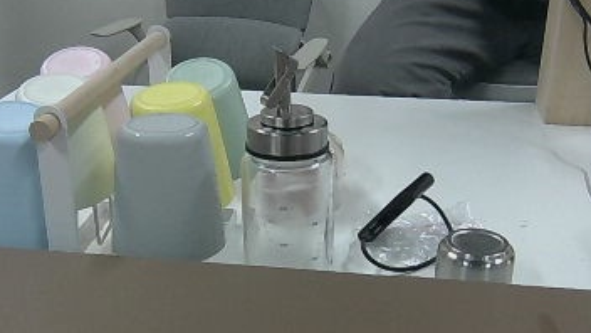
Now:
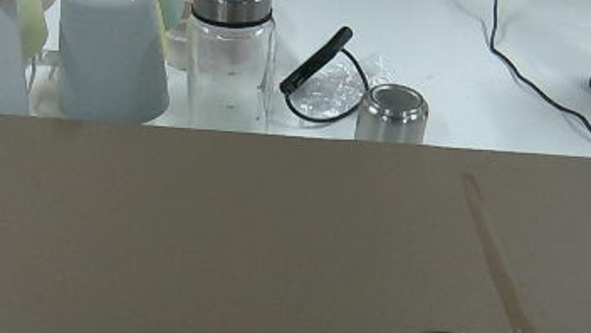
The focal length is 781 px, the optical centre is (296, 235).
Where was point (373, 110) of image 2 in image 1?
[452, 255]
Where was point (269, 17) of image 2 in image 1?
[325, 150]
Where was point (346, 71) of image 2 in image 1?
[430, 220]
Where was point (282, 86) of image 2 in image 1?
[360, 234]
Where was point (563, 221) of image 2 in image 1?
out of view
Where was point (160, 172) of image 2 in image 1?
[193, 307]
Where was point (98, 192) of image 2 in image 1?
[122, 326]
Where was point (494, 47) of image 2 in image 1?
out of view
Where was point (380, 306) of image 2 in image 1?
out of view
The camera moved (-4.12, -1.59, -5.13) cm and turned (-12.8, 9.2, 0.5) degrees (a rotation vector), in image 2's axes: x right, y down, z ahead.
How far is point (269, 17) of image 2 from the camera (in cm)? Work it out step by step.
Same point in image 1: (325, 150)
Lens distortion: small
Without the rotation = (325, 150) rotated by (12.8, -9.2, -0.5) degrees = (195, -35)
Parallax in x = 195 − 269 = -74 px
Pixels from centre = 195 − 296 = -101 px
Depth = (focal length × move right − pixels from centre × move ahead) ÷ parallax = (781 × (-4.12) − (-101) × (-5.13)) ÷ (-74) = (-3217.72 − 518.13) ÷ (-74) = -3735.85 ÷ (-74) = 50.5 cm
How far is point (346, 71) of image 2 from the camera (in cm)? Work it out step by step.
Same point in image 1: (430, 220)
Lens distortion: small
Without the rotation = (430, 220) rotated by (12.8, -9.2, -0.5) degrees = (304, 42)
Parallax in x = 304 − 346 = -42 px
Pixels from centre = 304 − 296 = 8 px
Depth = (focal length × move right − pixels from centre × move ahead) ÷ parallax = (781 × (-4.12) − 8 × (-5.13)) ÷ (-42) = (-3217.72 − (-41.04)) ÷ (-42) = -3176.68 ÷ (-42) = 75.6 cm
